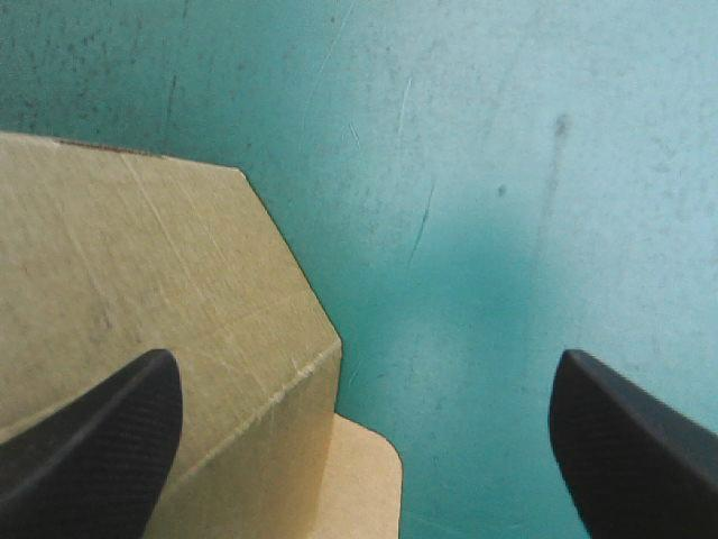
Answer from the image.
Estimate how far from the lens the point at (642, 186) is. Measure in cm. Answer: Approximately 24.4 cm
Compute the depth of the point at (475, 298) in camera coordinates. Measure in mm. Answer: Approximately 261 mm
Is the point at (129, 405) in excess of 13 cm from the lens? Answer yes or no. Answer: No
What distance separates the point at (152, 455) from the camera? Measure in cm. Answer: Approximately 10.7 cm
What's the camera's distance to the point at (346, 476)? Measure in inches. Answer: Approximately 10.9 in
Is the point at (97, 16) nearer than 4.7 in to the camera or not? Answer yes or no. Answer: No
